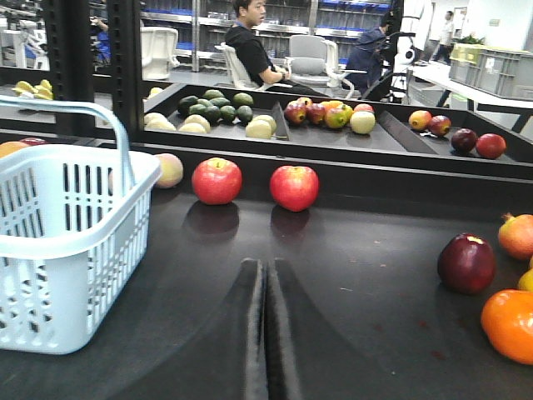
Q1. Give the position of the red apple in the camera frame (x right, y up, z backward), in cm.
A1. (-9.0, 2.0, -79.1)

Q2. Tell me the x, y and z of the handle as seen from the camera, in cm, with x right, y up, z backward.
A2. (-19.3, 8.4, -43.9)

